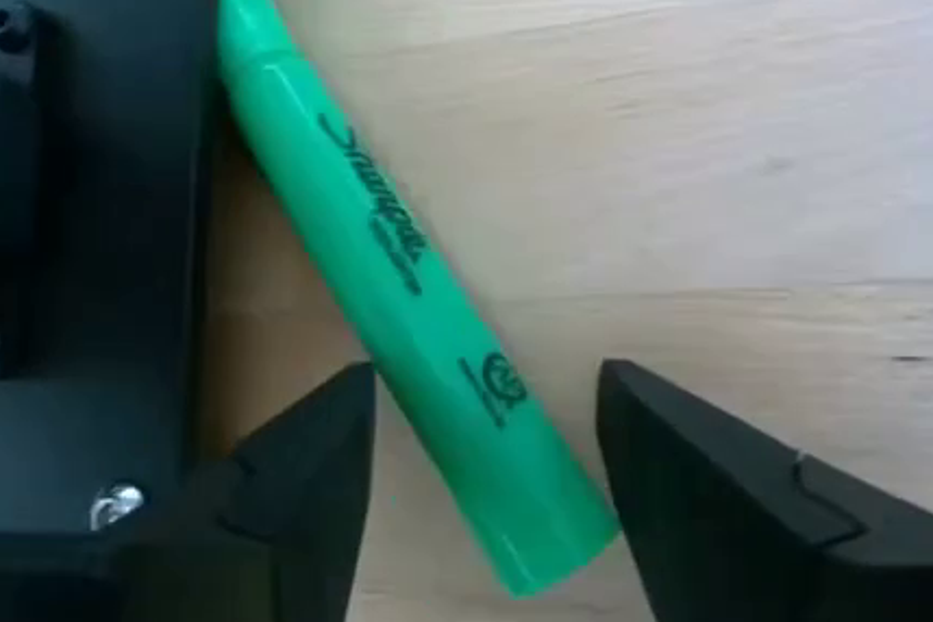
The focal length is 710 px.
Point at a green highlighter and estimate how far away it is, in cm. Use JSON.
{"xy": [407, 294], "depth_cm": 10.5}
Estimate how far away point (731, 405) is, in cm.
9.9
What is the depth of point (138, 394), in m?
0.104
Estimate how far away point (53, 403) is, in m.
0.107
